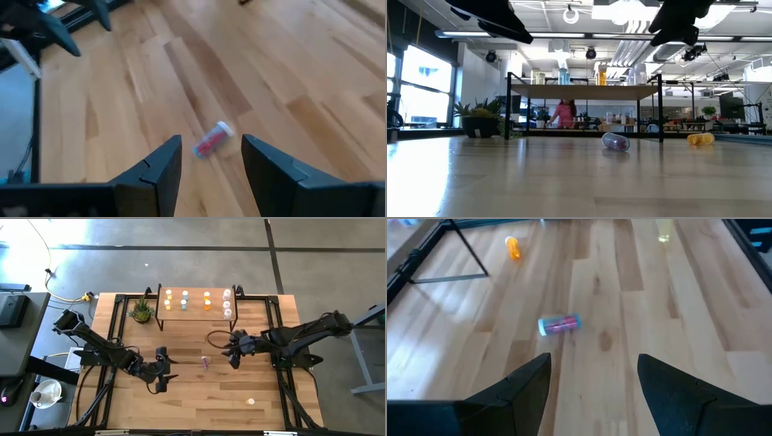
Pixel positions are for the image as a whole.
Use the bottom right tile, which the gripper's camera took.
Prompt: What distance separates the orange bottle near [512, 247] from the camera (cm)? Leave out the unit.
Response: 45.1

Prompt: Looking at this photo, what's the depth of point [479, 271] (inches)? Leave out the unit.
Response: 17.7

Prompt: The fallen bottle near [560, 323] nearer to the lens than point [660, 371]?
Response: no

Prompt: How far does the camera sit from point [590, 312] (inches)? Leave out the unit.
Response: 13.0

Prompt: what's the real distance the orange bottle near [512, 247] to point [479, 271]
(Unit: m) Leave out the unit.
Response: 0.095

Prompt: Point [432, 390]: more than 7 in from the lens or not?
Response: yes

